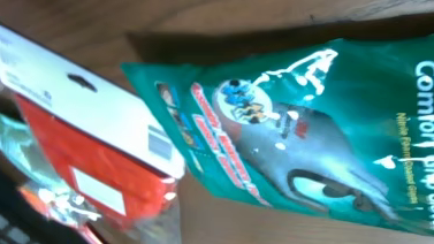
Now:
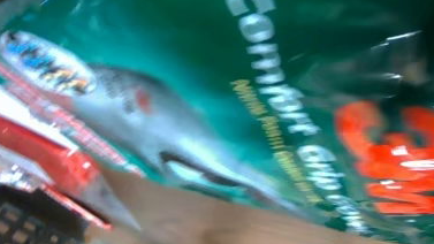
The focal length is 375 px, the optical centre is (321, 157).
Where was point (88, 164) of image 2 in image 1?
[172, 194]
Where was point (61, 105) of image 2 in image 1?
[228, 132]
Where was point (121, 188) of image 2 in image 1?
[187, 221]
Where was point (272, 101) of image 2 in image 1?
[421, 125]
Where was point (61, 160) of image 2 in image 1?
[153, 189]
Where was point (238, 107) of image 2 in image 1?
[390, 130]
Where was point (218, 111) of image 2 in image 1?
[370, 133]
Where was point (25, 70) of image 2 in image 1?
[223, 106]
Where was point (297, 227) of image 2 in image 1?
[365, 243]
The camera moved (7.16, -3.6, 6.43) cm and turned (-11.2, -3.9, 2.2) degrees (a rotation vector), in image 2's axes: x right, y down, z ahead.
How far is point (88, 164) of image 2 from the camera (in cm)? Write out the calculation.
Same point in image 1: (172, 194)
Lens distortion: small
Without the rotation = (172, 194) rotated by (11.2, 3.9, -2.2) degrees = (201, 126)
Shift in x = 201 − 88 = 113 px
Pixels from centre = 201 − 321 = -120 px
Depth = (focal length × move right − pixels from centre × move ahead) / shift = (375 × 7.16 − (-120) × 6.43) / 113 = (2685 − (-771.6)) / 113 = 3456.6 / 113 = 30.6 cm
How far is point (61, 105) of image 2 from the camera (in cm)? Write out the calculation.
Same point in image 1: (228, 132)
Lens distortion: small
Without the rotation = (228, 132) rotated by (11.2, 3.9, -2.2) degrees = (250, 61)
Shift in x = 250 − 61 = 189 px
Pixels from centre = 250 − 321 = -71 px
Depth = (focal length × move right − pixels from centre × move ahead) / shift = (375 × 7.16 − (-71) × 6.43) / 189 = (2685 − (-456.53)) / 189 = 3141.53 / 189 = 16.6 cm
